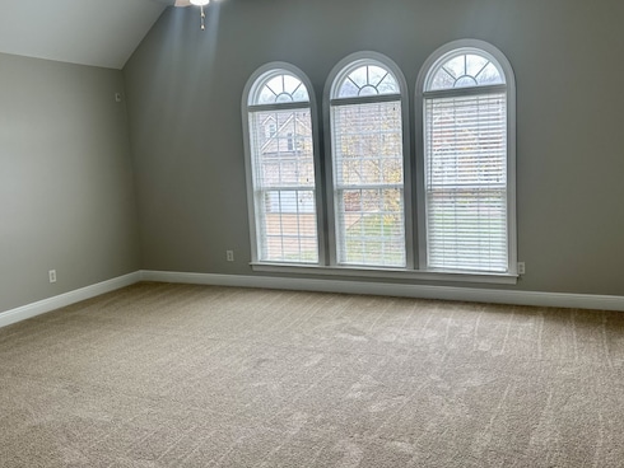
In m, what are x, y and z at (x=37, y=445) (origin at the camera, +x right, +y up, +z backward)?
(-1.42, -1.10, -2.88)

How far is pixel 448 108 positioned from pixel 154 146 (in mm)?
3362

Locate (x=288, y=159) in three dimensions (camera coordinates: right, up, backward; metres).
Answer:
(-0.24, 0.77, -5.51)

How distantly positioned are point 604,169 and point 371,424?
9.62 feet

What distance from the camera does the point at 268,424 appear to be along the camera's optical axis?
2930 millimetres

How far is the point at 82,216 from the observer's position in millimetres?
5780

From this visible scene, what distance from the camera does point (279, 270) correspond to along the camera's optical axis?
18.7 feet

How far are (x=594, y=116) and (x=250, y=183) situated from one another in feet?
10.9

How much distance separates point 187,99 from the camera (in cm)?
586

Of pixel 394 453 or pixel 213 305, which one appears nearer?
pixel 394 453

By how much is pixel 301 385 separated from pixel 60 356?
78.0 inches

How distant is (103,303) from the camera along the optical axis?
5575mm

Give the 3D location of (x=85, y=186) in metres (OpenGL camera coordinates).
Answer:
(-2.43, 0.52, -5.82)

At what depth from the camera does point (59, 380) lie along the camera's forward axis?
3.69 meters

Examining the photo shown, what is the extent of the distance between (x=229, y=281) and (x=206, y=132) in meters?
1.65

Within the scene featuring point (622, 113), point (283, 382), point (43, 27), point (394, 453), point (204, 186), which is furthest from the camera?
point (204, 186)

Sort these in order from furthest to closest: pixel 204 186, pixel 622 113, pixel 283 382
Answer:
pixel 204 186
pixel 622 113
pixel 283 382

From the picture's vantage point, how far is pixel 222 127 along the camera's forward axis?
5728mm

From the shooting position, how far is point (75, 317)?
202 inches

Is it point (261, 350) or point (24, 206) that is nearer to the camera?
point (261, 350)

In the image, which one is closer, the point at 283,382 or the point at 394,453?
the point at 394,453

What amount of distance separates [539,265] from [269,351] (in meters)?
2.45

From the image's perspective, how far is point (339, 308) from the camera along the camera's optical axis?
490 centimetres
